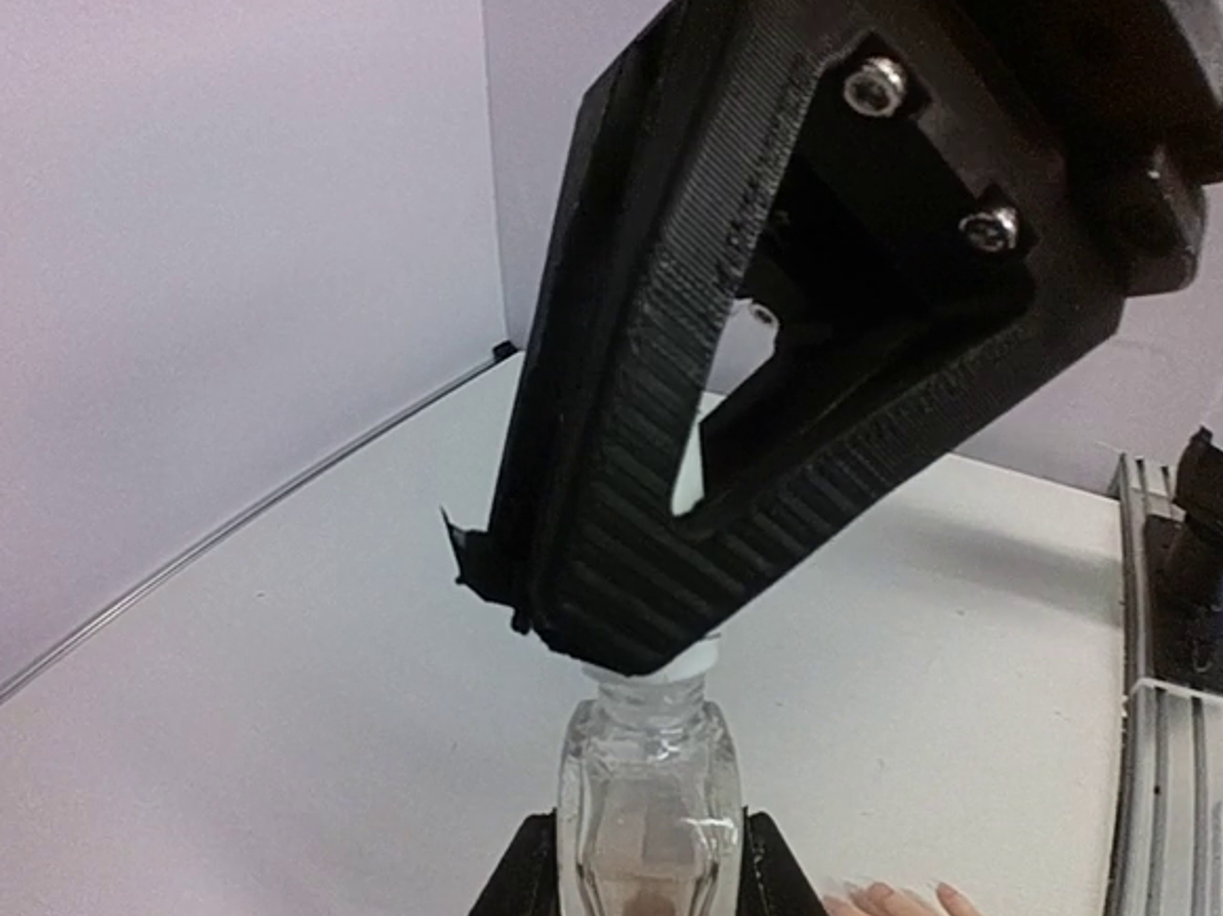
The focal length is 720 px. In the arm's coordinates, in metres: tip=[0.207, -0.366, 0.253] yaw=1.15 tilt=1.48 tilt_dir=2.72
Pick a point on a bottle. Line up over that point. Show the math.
Bottle: pixel (652, 795)
Spot straight below the gripper: (657, 838)
Offset right in the image ≈ 0.000 m
Offset up in the image ≈ -0.004 m
Image right, in the arm's axes = (cos(yaw), sin(yaw)) = (cos(1.15), sin(1.15)) = (0.408, 0.913)
Image up, in the arm's axes = (-sin(yaw), cos(yaw)) = (-0.913, 0.408)
Move = offset right * image right + offset up * image up = 0.000 * (0.408, 0.913) + (-0.004) * (-0.913, 0.408) = (0.004, -0.002) m
Target = tip + move = (0.207, -0.366) + (0.004, -0.002) = (0.211, -0.368) m
Length of the move = sqrt(0.004^2 + (-0.002)^2) = 0.004 m
Lined up before the move (within 0.02 m)? 0.004 < 0.02, so yes
